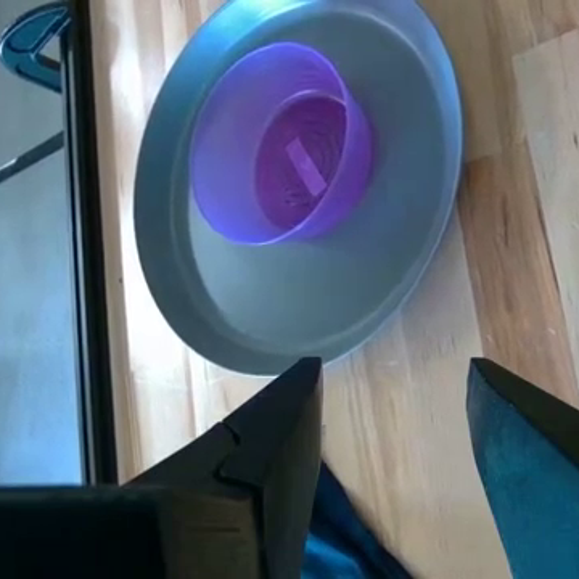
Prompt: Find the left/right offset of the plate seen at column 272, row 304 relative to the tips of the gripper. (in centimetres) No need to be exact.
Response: left 7 cm

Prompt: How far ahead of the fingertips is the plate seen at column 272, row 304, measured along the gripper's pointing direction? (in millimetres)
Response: 231 mm

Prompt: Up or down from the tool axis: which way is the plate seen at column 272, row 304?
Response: down

